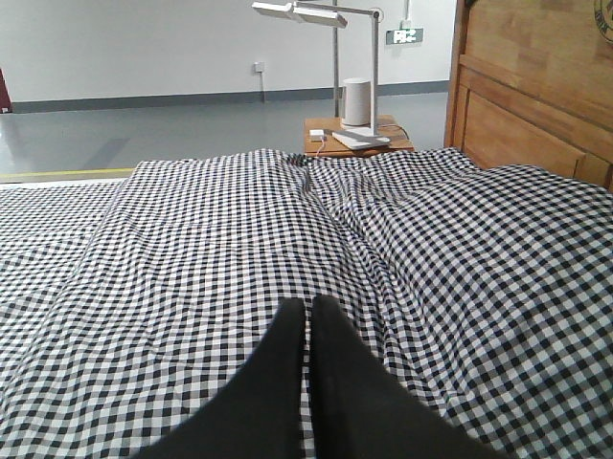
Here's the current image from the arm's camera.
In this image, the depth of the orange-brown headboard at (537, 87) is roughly 40.9 inches.
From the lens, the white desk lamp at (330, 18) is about 56.6 inches away.
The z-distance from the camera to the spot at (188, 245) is 37.5 inches.
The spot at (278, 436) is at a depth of 2.5 inches.
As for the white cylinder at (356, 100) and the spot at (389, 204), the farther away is the white cylinder at (356, 100).
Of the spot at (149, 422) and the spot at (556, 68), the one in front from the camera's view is the spot at (149, 422).
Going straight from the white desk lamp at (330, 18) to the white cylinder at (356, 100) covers 21.0 inches.
